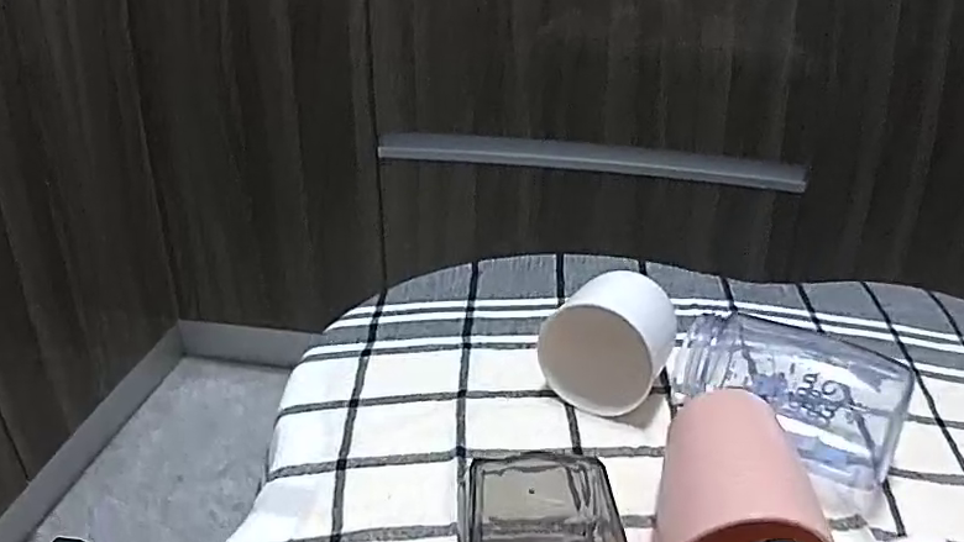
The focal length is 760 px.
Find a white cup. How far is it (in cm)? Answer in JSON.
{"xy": [606, 346], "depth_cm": 40.3}
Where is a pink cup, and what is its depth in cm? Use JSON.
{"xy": [737, 491], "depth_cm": 26.7}
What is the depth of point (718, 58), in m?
0.881
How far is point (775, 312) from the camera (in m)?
0.511
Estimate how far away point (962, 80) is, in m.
0.786
